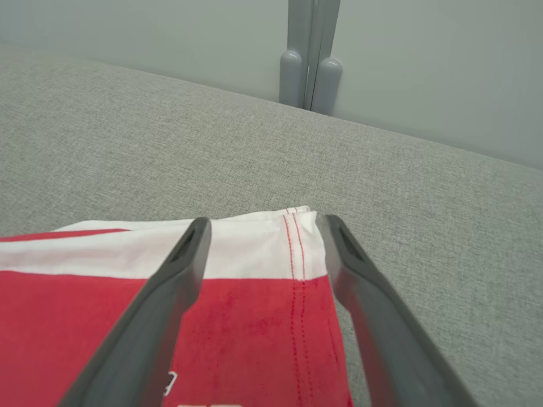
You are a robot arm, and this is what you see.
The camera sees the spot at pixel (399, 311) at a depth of 0.069 m.
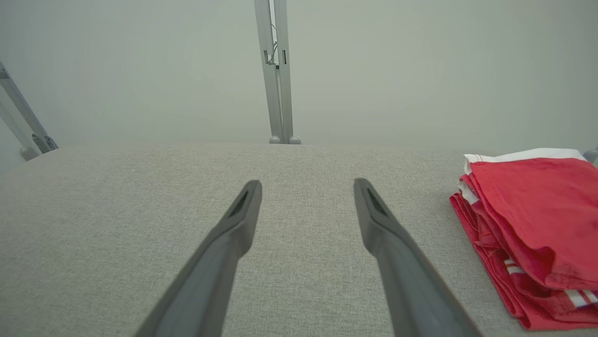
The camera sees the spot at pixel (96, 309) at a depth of 0.213 m.
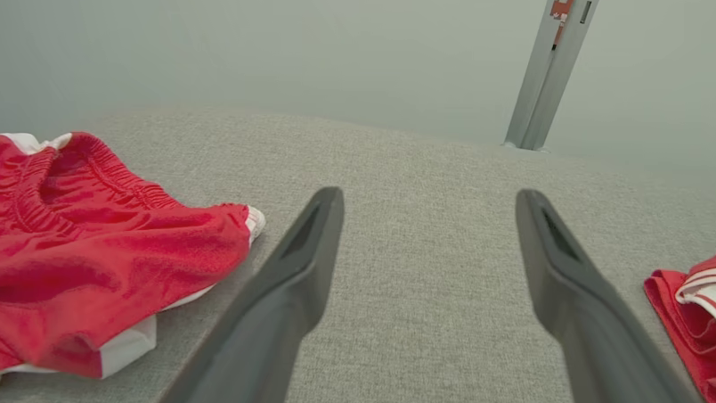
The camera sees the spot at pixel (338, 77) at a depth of 0.738 m.
